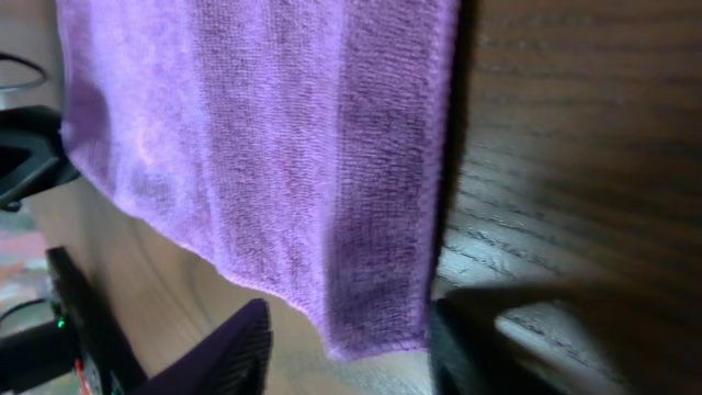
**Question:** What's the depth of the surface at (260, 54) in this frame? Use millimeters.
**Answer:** The range from the camera to the surface at (260, 54) is 122 millimeters.

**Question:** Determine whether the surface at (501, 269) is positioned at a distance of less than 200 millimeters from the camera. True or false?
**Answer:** true

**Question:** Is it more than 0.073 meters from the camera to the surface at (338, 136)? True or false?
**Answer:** true

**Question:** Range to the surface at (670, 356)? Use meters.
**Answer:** Measured from the camera, the surface at (670, 356) is 0.063 meters away.

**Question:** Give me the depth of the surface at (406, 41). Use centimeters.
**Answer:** Along the camera's viewing axis, the surface at (406, 41) is 8.4 centimeters out.

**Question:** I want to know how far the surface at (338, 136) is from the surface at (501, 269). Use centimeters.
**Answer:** A straight line from the surface at (338, 136) to the surface at (501, 269) would be 5.3 centimeters long.

